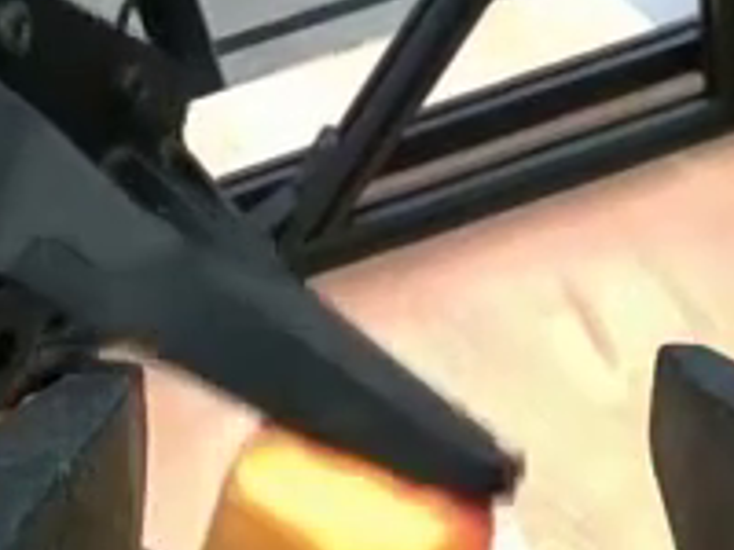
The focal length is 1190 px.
Operator: What's the distance to point (724, 324) from the camera position, in m? No need to be exact. Format: JSON
Robot: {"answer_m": 0.49}
Operator: How far back from the lens is point (684, 533), in m? No need to be exact. Format: JSON
Robot: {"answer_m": 0.10}
Operator: Is it point (537, 185) or point (409, 441) that's farther from the camera? Format: JSON
Robot: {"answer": "point (537, 185)"}
Operator: Work out how far point (104, 67) is from the camera's viewpoint. Measure in m. No need to be exact. Format: JSON
Robot: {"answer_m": 0.15}
Operator: Which would the camera see as farther away: point (533, 416) or point (119, 441)? Format: JSON
Robot: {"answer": "point (533, 416)"}
Operator: What is the true 3D distance from point (533, 416) to point (537, 185), in m? No need to be exact. Format: JSON
Robot: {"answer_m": 0.13}
